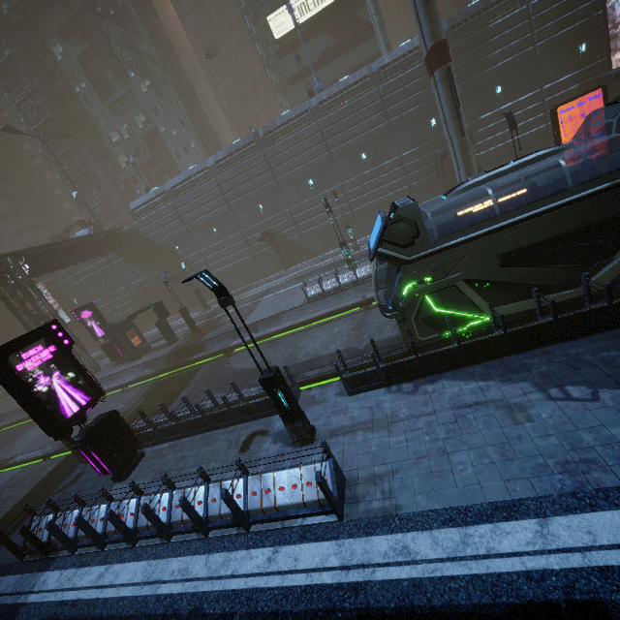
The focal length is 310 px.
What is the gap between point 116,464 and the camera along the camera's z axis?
1112cm

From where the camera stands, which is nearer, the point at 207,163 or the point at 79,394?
the point at 79,394

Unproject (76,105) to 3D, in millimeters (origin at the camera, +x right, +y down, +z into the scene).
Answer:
(-34551, -30259, 45781)

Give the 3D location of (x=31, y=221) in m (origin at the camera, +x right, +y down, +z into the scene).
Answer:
(-51.13, -16.27, 56.91)

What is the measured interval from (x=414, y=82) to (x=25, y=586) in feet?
122

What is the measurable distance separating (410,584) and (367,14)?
4785cm

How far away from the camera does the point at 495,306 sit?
10016mm

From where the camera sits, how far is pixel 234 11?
191 ft

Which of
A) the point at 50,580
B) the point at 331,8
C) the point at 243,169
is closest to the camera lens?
the point at 50,580

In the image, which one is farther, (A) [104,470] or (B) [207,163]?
(B) [207,163]

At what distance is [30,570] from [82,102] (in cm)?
5820

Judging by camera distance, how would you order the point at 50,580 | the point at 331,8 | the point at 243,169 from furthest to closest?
the point at 331,8 > the point at 243,169 > the point at 50,580

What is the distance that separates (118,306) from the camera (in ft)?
137

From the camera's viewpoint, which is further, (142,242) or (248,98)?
(248,98)

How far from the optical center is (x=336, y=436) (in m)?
8.73

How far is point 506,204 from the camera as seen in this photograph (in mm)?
10625

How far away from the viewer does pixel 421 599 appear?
190 inches

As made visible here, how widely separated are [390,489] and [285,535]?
2503 millimetres

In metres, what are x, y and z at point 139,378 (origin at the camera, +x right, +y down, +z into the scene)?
(-12.99, 5.19, 23.55)

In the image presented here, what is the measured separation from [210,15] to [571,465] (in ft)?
272

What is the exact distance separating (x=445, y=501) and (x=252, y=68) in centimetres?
7712

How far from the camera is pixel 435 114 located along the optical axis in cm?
2788

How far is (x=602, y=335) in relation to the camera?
25.9ft
